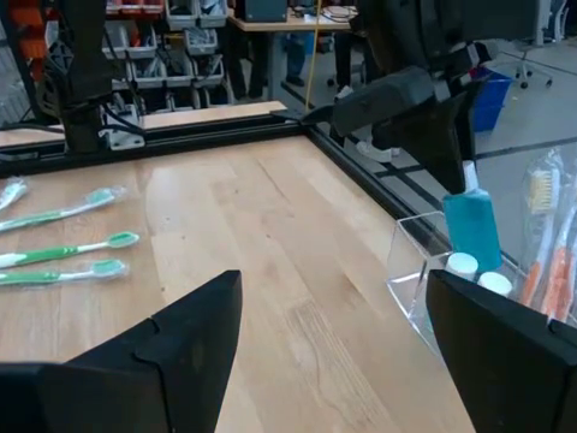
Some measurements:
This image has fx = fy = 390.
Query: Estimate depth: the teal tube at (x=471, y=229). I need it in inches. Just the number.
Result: 11.7
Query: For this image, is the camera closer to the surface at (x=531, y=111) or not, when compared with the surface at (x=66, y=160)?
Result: No.
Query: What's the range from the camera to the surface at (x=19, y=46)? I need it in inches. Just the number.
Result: 83.5
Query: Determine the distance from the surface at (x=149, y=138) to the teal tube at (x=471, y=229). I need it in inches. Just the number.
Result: 21.1
